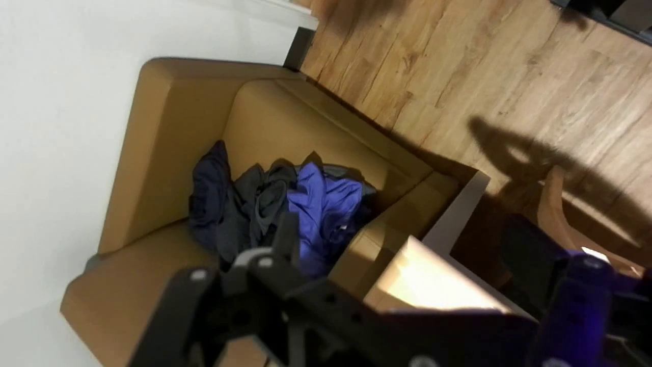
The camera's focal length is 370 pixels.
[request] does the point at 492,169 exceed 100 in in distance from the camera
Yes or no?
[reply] no
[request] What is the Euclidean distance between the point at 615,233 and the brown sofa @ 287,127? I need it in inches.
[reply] 38.8 in
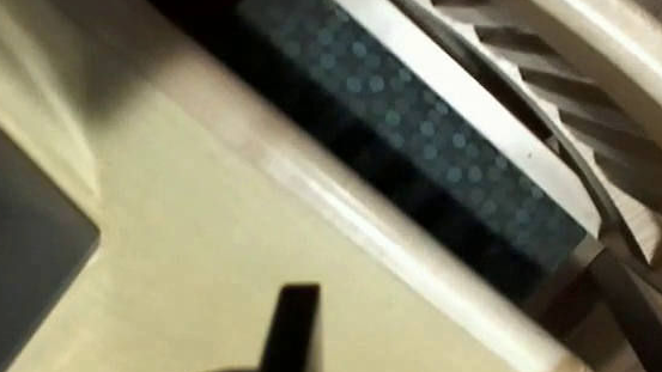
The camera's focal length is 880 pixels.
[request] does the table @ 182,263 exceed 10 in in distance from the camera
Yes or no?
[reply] yes
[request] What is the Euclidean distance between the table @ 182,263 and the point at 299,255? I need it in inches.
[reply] 2.6 in
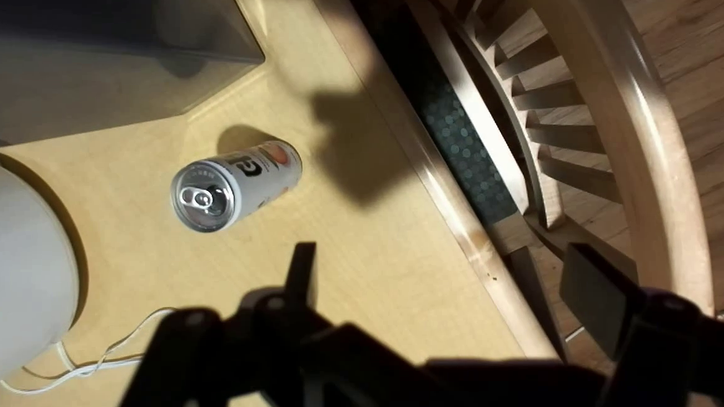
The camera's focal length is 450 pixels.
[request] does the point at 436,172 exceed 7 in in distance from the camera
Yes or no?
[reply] yes
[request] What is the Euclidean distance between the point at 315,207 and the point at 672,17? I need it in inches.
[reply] 40.0 in
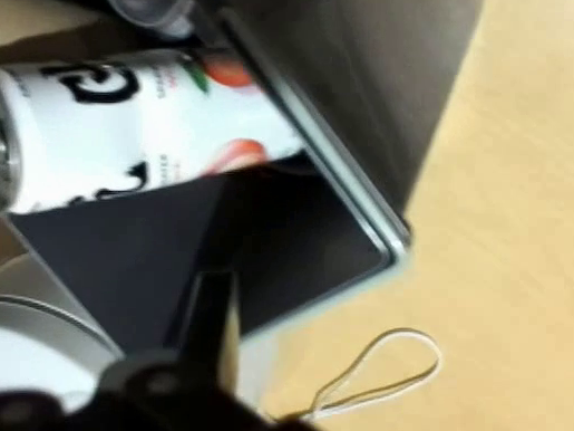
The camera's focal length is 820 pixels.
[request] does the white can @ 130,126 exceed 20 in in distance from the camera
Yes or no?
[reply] no
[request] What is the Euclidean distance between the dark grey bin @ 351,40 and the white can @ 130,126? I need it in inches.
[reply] 4.9 in
